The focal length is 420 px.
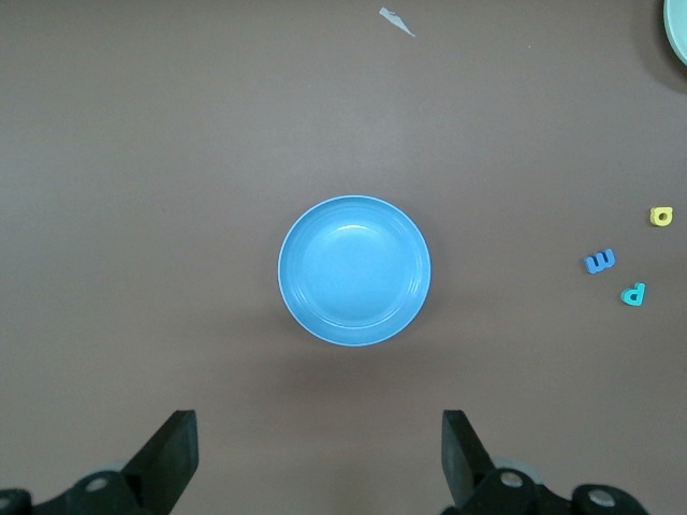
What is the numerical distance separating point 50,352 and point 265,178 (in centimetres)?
38.6

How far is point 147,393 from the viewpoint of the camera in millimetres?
580

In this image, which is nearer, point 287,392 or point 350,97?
point 350,97

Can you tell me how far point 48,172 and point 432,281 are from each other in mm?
529

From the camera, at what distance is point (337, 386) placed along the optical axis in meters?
0.58

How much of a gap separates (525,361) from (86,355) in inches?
24.03

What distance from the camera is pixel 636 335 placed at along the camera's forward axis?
1.877 ft

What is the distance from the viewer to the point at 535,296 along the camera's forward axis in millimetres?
565

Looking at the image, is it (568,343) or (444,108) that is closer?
(444,108)

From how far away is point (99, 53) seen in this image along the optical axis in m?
0.53

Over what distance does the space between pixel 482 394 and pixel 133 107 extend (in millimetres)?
606

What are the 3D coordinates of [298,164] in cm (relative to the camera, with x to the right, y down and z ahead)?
(-6.3, -12.8, 54.4)

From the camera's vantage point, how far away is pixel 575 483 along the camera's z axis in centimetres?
59.7

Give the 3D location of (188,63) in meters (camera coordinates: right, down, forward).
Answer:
(-0.202, -0.254, 0.528)

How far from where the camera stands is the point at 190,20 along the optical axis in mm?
521

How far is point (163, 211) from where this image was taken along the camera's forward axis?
1.806ft

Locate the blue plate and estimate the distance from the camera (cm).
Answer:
[354, 269], 55.6 cm
